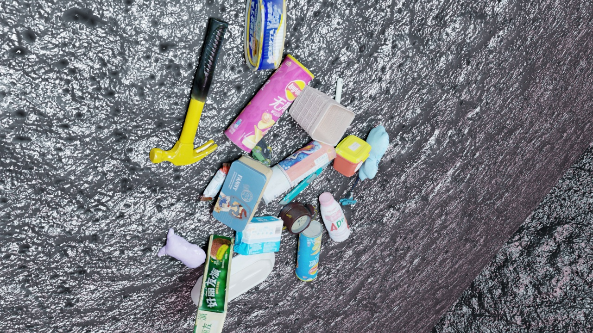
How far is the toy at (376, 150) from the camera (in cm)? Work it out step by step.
Opposite edges: (381, 125), (368, 178)
Real span across the line of sight ≈ 15.2 cm
Apparent span = √((381 − 368)² + (178 − 125)²) = 55 px
Focal length ≈ 430 px
Distance from the camera = focal length × real span / apparent span = 430 × 15.2 / 55 = 118.8 cm
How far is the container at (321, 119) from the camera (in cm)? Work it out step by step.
Opposite edges: (294, 99), (345, 132)
Real span across the line of sight ≈ 13.4 cm
Apparent span = √((345 − 294)² + (132 − 99)²) = 61 px
Distance from the camera = focal length × real span / apparent span = 430 × 13.4 / 61 = 94.5 cm
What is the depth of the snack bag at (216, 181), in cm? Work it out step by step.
Opposite edges: (229, 163), (203, 201)
Real span across the line of sight ≈ 10.3 cm
Apparent span = √((229 − 203)² + (201 − 163)²) = 46 px
Distance from the camera = focal length × real span / apparent span = 430 × 10.3 / 46 = 96.3 cm
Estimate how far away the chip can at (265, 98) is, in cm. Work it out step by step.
Opposite edges: (302, 64), (234, 144)
Real span across the line of sight ≈ 21.8 cm
Apparent span = √((302 − 234)² + (144 − 64)²) = 105 px
Distance from the camera = focal length × real span / apparent span = 430 × 21.8 / 105 = 89.3 cm
